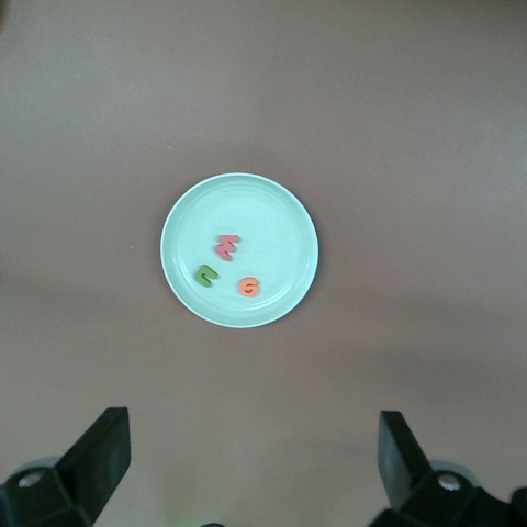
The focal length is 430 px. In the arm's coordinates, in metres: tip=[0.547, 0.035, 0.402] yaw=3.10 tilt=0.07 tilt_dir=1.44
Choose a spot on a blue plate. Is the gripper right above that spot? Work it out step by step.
Blue plate: pixel (247, 208)
Where the gripper would land: (276, 255)
Error right in the picture: about -0.036 m
Error up in the picture: about 0.063 m
Picture right, in the arm's axes = (cos(yaw), sin(yaw)) = (cos(3.10), sin(3.10)) = (-0.999, 0.042)
Picture up, in the arm's axes = (-sin(yaw), cos(yaw)) = (-0.042, -0.999)
Move = error right * picture right + error up * picture up = -0.036 * (-0.999, 0.042) + 0.063 * (-0.042, -0.999) = (0.033, -0.064) m
Target = tip + move = (0.547, 0.035) + (0.033, -0.064) = (0.580, -0.029) m
Distance to move = sqrt(0.033^2 + (-0.064)^2) = 0.072 m
Lined up (within 0.02 m)? 0.072 >= 0.02, so no
